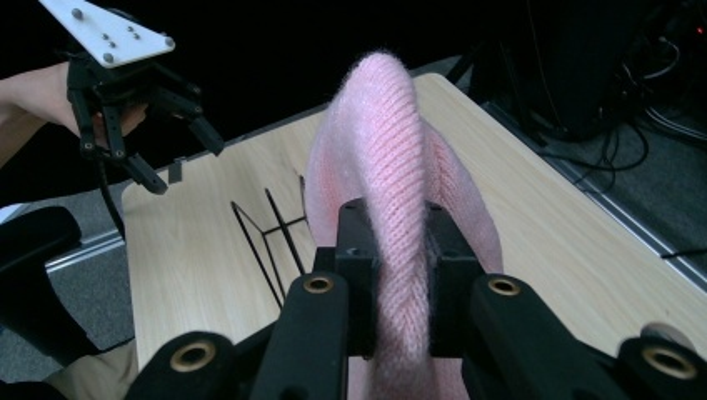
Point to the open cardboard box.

Not found.

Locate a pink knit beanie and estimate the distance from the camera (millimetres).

(392, 167), 83 mm

